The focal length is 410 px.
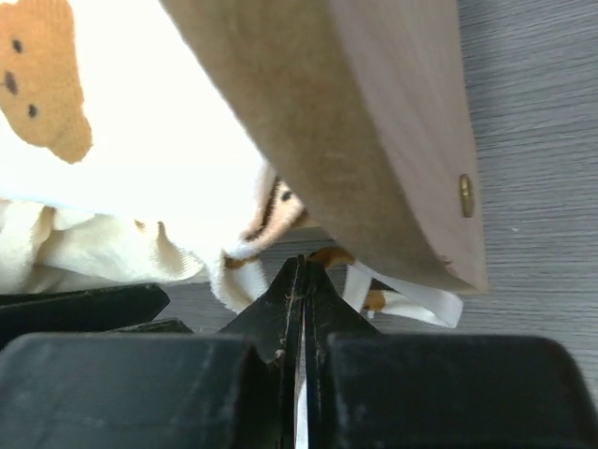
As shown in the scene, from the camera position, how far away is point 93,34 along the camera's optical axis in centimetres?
10.4

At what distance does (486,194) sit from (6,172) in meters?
0.20

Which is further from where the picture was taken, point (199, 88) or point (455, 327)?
point (455, 327)

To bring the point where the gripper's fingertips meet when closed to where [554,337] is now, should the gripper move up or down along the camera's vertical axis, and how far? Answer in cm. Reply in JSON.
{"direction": "down", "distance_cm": 3.2}

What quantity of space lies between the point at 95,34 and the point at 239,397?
105 millimetres

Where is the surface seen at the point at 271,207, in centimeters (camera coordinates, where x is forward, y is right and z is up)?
(9.6, -0.6, 0.4)

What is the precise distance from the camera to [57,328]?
0.17m

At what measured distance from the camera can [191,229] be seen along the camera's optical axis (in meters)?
0.10

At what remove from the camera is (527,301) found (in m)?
0.18

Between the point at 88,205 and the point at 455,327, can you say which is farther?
the point at 455,327

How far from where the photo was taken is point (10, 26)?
0.358ft

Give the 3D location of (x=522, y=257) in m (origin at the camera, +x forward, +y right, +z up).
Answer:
(0.183, 0.104, -0.015)

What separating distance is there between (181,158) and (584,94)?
188mm

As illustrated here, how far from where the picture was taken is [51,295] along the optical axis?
0.549 feet

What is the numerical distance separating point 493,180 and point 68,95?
180 millimetres

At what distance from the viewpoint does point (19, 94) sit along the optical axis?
0.363 ft

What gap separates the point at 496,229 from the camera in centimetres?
19.1

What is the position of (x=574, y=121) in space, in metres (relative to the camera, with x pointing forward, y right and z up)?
(0.183, 0.129, 0.048)

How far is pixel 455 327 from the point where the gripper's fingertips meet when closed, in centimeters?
9.1

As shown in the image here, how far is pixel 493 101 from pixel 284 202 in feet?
0.52

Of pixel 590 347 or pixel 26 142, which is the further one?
pixel 590 347

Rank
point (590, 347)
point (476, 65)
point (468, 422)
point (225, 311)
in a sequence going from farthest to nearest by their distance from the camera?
point (225, 311) > point (476, 65) > point (590, 347) > point (468, 422)

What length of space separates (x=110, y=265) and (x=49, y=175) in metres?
0.03

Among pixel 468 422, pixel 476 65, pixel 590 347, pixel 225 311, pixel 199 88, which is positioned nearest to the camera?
pixel 468 422

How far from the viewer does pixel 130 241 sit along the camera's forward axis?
0.12 metres

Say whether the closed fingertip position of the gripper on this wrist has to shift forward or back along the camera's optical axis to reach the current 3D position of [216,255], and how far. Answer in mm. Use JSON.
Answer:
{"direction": "back", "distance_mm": 51}

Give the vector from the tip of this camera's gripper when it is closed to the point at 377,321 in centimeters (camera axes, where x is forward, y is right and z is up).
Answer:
(6.0, 3.9, -3.3)
